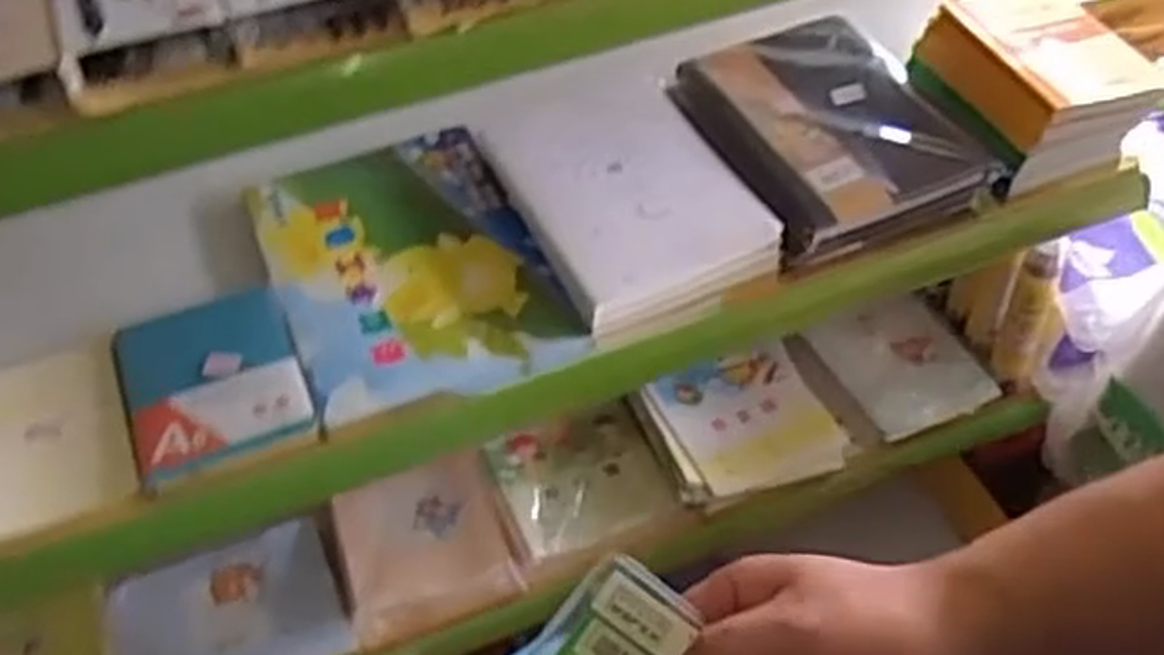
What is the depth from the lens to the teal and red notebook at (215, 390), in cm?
79.0
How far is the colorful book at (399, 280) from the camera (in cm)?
84.9
